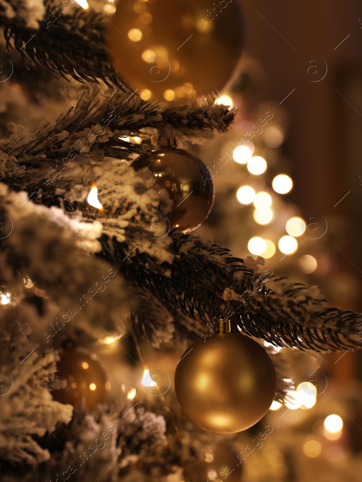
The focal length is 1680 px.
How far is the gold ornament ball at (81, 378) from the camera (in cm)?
113.0
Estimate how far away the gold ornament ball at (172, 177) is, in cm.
107.1
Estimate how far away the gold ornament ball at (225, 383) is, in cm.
102.7
